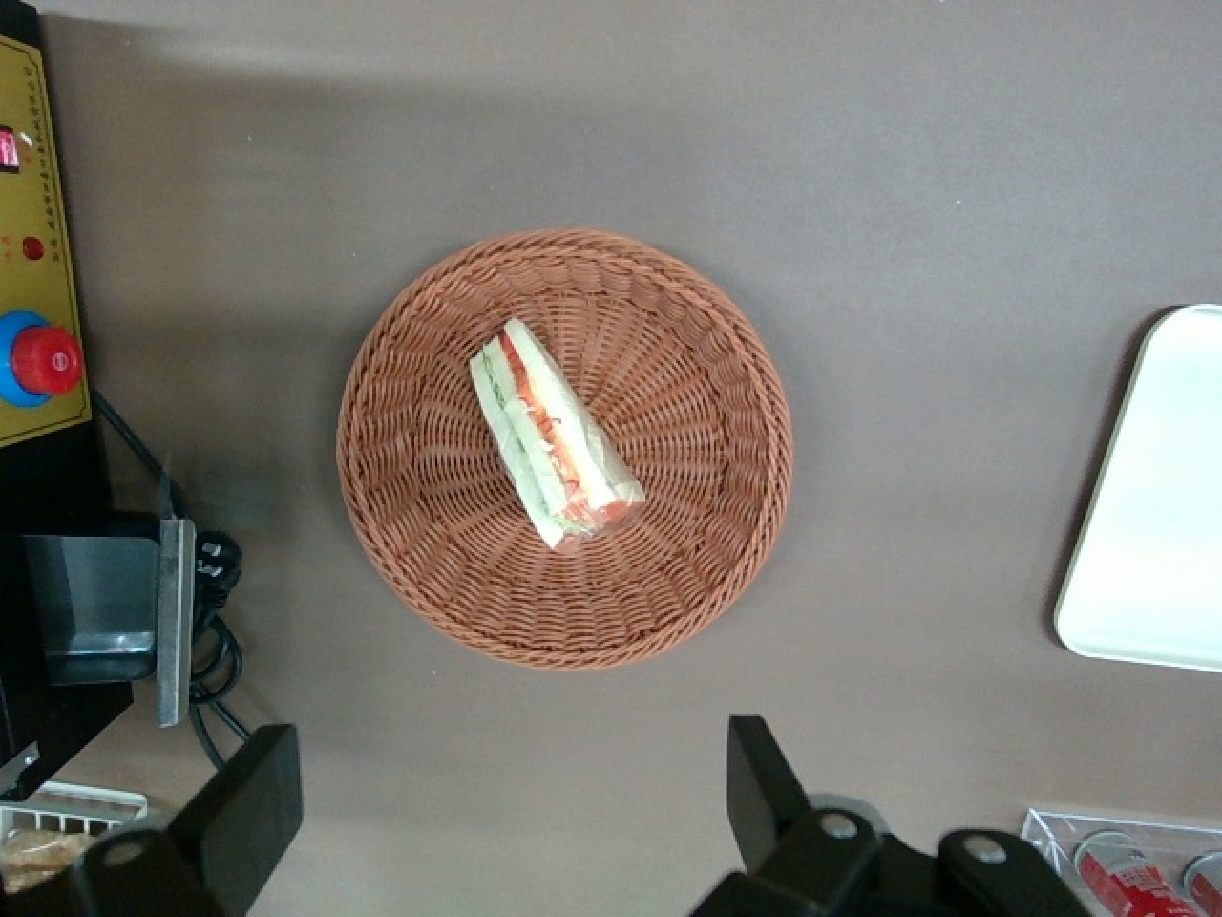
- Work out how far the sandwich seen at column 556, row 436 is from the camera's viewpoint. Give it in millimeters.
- 427 mm
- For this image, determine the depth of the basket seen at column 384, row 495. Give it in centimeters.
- 50 cm
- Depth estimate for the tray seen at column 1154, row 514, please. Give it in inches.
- 21 in
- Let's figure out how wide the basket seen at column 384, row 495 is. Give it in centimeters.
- 29 cm
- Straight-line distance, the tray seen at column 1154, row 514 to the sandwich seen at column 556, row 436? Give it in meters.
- 0.45 m
